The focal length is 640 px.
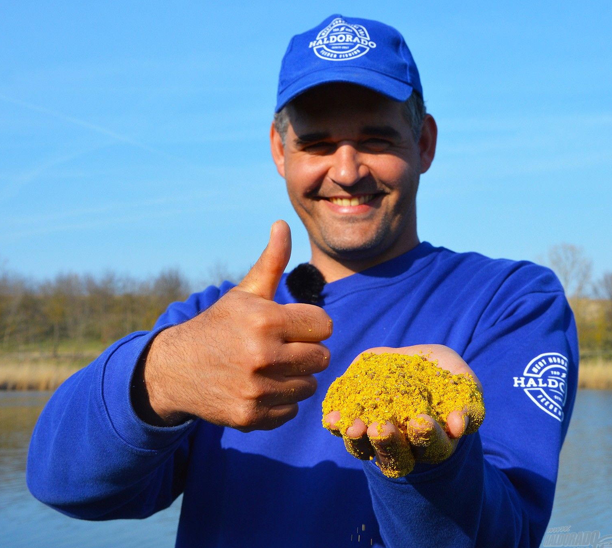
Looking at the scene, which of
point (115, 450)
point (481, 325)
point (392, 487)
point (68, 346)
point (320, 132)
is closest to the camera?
point (392, 487)

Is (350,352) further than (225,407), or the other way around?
(350,352)

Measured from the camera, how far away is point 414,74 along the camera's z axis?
8.73 ft

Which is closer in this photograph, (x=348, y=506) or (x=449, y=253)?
(x=348, y=506)

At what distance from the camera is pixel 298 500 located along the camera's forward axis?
2075 millimetres

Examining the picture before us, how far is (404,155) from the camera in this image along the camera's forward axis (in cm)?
260

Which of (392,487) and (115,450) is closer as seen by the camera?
(392,487)

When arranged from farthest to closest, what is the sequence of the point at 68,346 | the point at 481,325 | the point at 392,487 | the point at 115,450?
the point at 68,346
the point at 481,325
the point at 115,450
the point at 392,487

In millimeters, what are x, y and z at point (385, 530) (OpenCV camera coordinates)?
(193, 619, 1555)

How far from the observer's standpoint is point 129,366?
67.8 inches

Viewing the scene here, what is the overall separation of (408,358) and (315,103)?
1.34 metres

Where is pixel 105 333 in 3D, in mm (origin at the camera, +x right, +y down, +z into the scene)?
(-12963, 3867, 41707)

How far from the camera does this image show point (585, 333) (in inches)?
1508

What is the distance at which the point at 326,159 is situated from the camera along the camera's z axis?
2.60 m

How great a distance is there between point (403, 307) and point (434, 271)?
212mm

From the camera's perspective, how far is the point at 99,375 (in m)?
1.80

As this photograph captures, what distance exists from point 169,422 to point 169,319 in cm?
85

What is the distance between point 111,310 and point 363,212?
44.7 meters

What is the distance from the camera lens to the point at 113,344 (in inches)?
73.8

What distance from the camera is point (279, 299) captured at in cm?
270

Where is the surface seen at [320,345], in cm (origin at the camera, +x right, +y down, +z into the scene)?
(4, 18, 161)

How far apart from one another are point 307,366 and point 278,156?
167cm

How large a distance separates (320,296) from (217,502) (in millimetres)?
867
